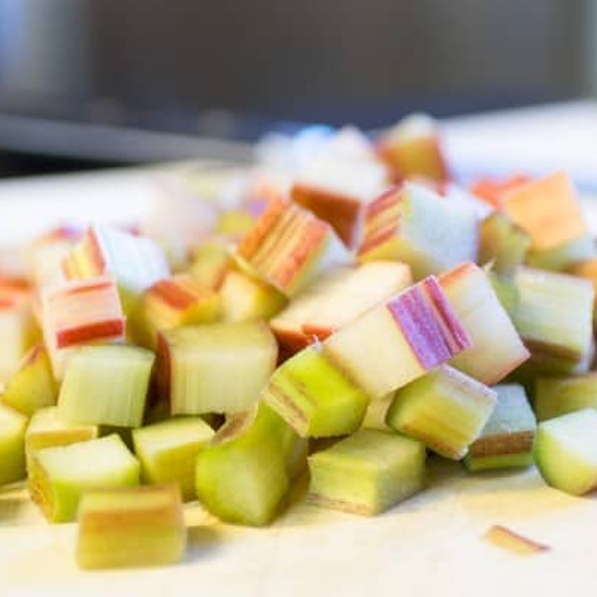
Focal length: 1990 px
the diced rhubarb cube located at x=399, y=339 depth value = 290 mm
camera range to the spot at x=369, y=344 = 291 mm
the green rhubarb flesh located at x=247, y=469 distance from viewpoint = 287 mm
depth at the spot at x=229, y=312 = 327 mm
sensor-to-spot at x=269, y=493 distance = 287 mm
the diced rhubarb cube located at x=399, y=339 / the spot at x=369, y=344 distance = 5 mm
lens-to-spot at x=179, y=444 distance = 293 mm
